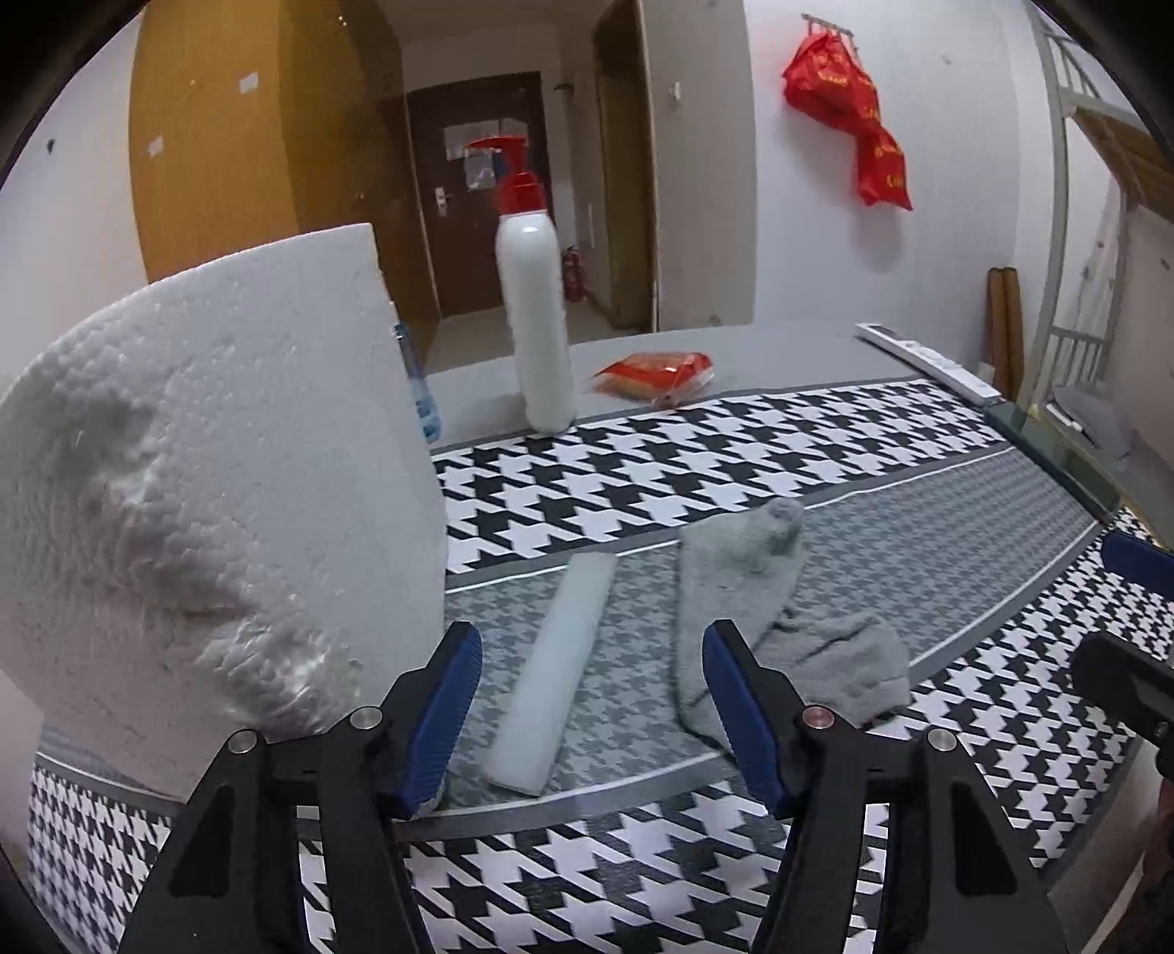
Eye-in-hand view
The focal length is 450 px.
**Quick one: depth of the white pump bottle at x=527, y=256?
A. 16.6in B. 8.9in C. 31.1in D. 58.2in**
B

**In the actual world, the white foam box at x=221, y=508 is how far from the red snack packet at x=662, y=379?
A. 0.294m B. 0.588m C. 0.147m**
A

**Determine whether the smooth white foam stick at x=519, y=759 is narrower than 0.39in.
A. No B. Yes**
A

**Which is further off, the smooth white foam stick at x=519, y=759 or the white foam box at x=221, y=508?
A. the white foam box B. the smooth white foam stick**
B

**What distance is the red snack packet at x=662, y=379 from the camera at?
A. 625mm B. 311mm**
B

